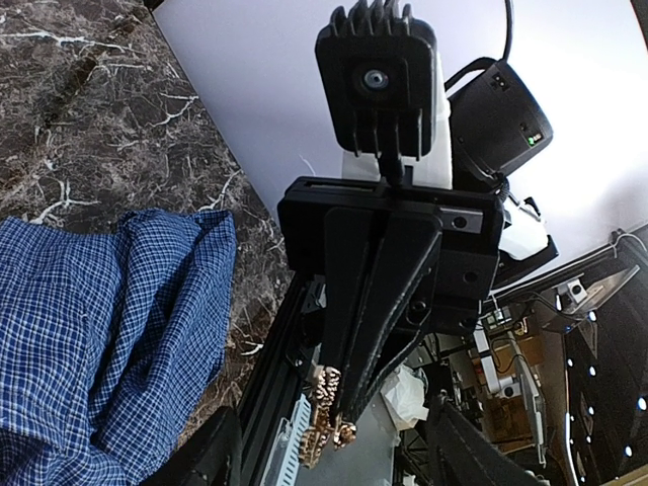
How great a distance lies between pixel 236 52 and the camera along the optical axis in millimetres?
622

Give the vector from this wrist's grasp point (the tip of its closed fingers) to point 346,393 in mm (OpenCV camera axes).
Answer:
(6, -7, 6)

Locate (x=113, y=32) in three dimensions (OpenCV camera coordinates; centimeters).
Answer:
(-34.7, -34.8, 44.1)

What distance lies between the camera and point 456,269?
15.6 cm

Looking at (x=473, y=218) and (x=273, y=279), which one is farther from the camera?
(x=273, y=279)

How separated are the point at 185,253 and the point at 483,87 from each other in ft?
1.04

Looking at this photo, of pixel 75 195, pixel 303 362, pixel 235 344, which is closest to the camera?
pixel 75 195

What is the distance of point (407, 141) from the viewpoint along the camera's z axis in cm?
12.3

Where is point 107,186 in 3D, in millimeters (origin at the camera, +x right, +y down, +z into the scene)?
(-258, -64, 366)

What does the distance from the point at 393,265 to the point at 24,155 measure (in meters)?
0.38

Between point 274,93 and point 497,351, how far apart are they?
825 millimetres

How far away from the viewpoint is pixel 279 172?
0.71 metres

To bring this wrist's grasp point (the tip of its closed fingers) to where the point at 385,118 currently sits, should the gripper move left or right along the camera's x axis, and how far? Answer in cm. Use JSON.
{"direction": "right", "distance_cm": 2.0}

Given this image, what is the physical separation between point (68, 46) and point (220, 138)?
1.142ft

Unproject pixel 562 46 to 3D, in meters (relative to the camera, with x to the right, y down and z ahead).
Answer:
(0.483, -0.386, 0.500)

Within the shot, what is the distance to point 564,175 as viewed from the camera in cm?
61.5

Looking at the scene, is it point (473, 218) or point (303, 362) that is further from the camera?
point (303, 362)

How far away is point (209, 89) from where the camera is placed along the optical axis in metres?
0.66

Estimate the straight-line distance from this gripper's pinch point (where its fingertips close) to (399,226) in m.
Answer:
0.07

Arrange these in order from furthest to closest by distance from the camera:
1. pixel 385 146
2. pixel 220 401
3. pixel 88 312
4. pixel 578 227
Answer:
pixel 578 227 → pixel 220 401 → pixel 88 312 → pixel 385 146

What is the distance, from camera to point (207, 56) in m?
0.63

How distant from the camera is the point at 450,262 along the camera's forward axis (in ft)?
0.51

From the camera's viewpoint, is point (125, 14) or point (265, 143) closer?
point (125, 14)

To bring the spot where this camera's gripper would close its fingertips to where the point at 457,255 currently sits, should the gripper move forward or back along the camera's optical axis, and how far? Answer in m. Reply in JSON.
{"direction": "forward", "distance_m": 0.061}

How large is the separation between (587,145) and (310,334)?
27.63 inches

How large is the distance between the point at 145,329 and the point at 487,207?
0.929 ft

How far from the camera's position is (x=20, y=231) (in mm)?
209
